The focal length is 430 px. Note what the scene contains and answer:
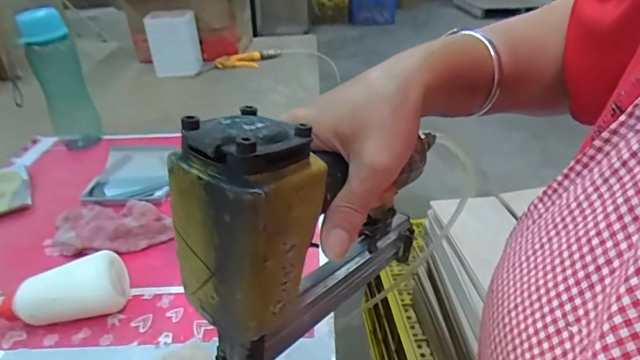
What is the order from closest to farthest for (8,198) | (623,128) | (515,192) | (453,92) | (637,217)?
(637,217) < (623,128) < (453,92) < (8,198) < (515,192)

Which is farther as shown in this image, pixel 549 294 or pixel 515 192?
pixel 515 192

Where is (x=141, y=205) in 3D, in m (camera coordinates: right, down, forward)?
(-0.247, 0.035, 0.600)

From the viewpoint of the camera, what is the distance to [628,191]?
0.161 metres

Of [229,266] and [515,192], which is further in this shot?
[515,192]

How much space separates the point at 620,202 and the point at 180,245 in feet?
0.622

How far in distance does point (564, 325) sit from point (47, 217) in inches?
27.55

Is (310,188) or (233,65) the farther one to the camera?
(233,65)

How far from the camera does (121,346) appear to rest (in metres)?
0.420

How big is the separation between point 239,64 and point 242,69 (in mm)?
40

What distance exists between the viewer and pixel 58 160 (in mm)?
779

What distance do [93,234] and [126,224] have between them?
0.041 meters

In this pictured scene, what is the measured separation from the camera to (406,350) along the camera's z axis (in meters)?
0.863

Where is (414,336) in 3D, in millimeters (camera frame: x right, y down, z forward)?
(193, 319, 885)

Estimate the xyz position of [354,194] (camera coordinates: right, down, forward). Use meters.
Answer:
(0.020, 0.008, 0.244)

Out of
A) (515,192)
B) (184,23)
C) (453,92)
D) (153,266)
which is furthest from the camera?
(184,23)

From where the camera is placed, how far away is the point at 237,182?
178 mm

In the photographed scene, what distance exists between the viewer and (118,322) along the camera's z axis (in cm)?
45.8

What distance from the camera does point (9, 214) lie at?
2.091 feet

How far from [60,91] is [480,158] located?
2.655 feet

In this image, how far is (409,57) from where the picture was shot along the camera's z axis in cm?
27.5

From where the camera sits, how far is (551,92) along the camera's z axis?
1.083ft

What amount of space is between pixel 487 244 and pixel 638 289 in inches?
32.16
